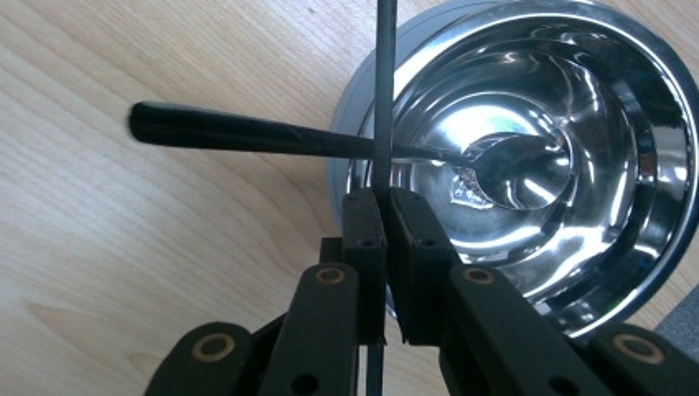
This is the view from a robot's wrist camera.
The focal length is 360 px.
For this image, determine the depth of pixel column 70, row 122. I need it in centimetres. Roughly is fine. 17 centimetres
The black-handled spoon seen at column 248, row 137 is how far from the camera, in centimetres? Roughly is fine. 10 centimetres
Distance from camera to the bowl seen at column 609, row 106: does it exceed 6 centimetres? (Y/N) Y
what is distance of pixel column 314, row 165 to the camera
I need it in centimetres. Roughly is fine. 18 centimetres
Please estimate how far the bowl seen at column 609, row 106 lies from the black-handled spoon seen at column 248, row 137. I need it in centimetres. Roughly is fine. 14 centimetres
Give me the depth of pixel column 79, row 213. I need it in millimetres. 176 millimetres
